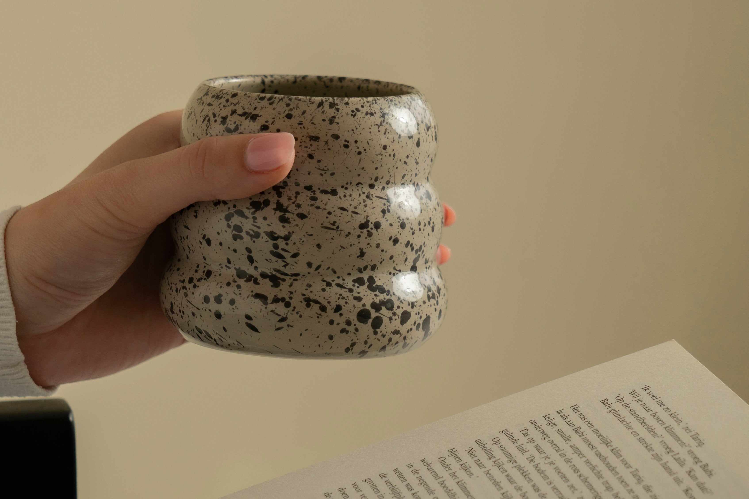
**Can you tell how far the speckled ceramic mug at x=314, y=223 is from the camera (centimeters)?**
~31.8cm.

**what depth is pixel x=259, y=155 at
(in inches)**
~11.9in.

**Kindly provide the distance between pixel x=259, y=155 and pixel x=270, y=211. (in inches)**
~0.9in.

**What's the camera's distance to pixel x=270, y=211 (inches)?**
~12.6in.

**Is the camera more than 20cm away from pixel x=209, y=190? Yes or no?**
Yes.

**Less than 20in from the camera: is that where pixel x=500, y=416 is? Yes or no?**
Yes.

